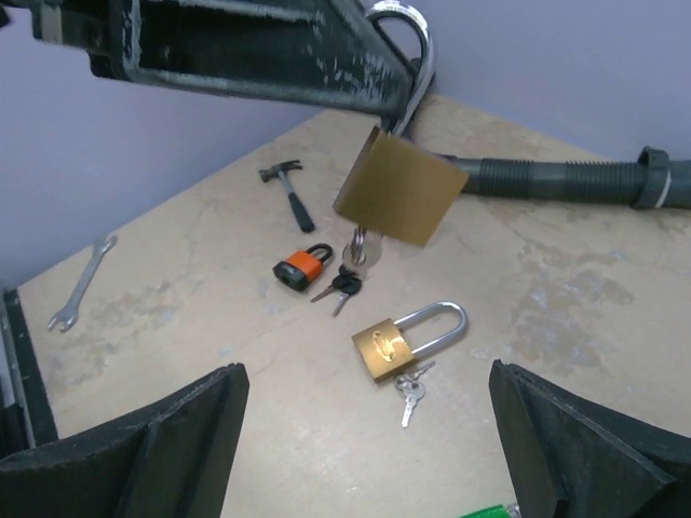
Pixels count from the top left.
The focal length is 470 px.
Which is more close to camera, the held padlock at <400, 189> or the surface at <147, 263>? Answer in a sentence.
Of the held padlock at <400, 189> and the surface at <147, 263>, the one in front from the camera's view is the held padlock at <400, 189>.
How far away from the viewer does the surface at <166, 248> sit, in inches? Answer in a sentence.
The estimated depth of the surface at <166, 248> from the camera is 26.6in.
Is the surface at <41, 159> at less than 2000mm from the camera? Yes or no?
yes
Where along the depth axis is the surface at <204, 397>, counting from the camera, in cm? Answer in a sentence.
Measured from the camera, the surface at <204, 397> is 11.1cm away.
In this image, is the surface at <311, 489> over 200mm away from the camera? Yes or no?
yes
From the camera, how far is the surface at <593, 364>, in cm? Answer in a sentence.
The surface at <593, 364> appears at a camera distance of 41.0cm.
